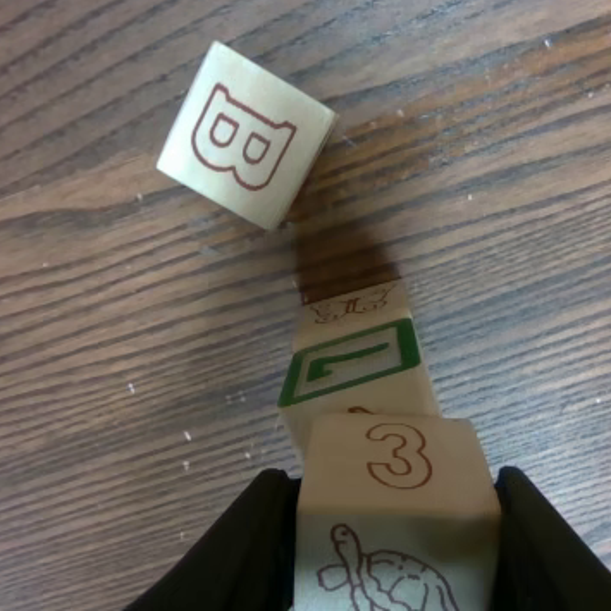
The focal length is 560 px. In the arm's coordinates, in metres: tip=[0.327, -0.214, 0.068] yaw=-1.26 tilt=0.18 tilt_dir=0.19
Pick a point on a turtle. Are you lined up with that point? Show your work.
Turtle: pixel (394, 584)
Spot straight below the gripper: (369, 500)
Gap right in the picture ≈ 0.003 m
Gap up in the picture ≈ -0.003 m
Picture right, in the arm's axes = (cos(yaw), sin(yaw)) = (cos(-1.26), sin(-1.26)) = (0.306, -0.952)
Picture up, in the arm's axes = (-sin(yaw), cos(yaw)) = (0.952, 0.306)
Move = gap right × picture right + gap up × picture up = 0.003 × (0.306, -0.952) + (-0.003) × (0.952, 0.306) = (-0.002, -0.004) m
New position = tip + move = (0.327, -0.214) + (-0.002, -0.004) = (0.325, -0.218) m
Distance to move = √((-0.002)² + (-0.004)²) = 0.004 m
Lined up (within 0.02 m)? 0.004 < 0.02, so yes
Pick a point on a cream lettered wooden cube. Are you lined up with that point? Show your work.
Cream lettered wooden cube: pixel (253, 126)
Spot straight below the gripper: (369, 500)
Gap right in the picture ≈ -0.025 m
Gap up in the picture ≈ 0.062 m
Picture right, in the arm's axes = (cos(yaw), sin(yaw)) = (cos(-1.26), sin(-1.26)) = (0.306, -0.952)
Picture up, in the arm's axes = (-sin(yaw), cos(yaw)) = (0.952, 0.306)
Move = gap right × picture right + gap up × picture up = -0.025 × (0.306, -0.952) + 0.062 × (0.952, 0.306) = (0.051, 0.043) m
New position = tip + move = (0.327, -0.214) + (0.051, 0.043) = (0.378, -0.171) m
Distance to move = √(0.051² + 0.043²) = 0.067 m
Lined up (within 0.02 m)? 0.067 ≥ 0.02, so no
